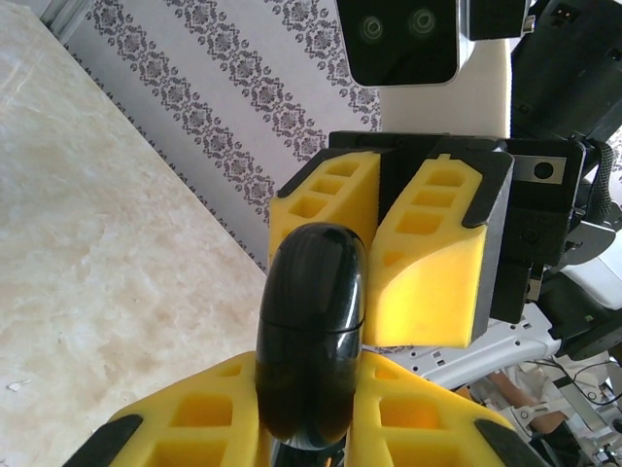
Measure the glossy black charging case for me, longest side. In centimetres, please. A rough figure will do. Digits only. 4
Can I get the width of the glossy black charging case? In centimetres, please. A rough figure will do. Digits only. 2
